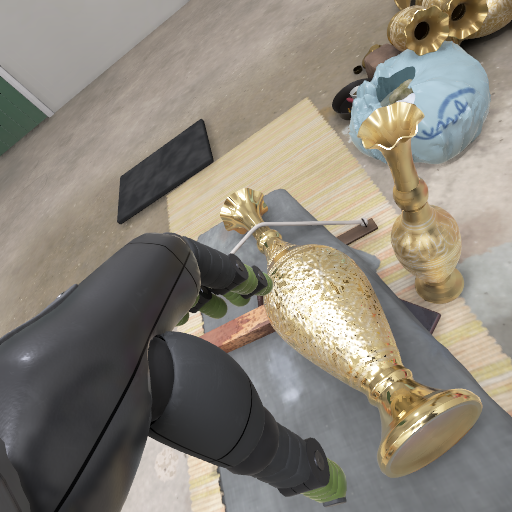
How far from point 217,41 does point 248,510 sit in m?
1.762

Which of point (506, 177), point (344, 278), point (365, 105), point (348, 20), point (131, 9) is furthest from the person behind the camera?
point (131, 9)

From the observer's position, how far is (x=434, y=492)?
393 millimetres

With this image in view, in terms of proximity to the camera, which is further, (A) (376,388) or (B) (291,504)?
(B) (291,504)

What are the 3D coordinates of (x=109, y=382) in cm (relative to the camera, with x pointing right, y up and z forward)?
(-3.1, -2.7, 7.7)

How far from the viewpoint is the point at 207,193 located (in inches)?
41.69

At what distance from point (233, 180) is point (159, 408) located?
968 millimetres

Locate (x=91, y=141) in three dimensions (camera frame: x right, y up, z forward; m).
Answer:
(-0.829, 0.577, 1.830)

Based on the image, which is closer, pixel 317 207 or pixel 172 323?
pixel 172 323

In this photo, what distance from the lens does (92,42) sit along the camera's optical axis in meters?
2.292

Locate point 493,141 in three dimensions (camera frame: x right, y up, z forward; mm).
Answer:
(439, 212, 672)

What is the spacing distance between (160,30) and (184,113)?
3.912 ft

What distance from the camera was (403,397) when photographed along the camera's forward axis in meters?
0.347

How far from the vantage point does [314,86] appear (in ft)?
3.490

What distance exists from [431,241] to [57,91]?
9.064ft

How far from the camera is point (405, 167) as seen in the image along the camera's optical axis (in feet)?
1.230

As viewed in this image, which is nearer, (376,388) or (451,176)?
(376,388)

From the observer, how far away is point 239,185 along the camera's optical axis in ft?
3.278

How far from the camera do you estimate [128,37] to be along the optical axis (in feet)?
7.593

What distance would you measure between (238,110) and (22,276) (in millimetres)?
1049

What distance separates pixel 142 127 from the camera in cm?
157.9

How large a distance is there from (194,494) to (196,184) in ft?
2.632

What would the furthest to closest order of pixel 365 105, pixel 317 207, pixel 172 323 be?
pixel 317 207 → pixel 365 105 → pixel 172 323
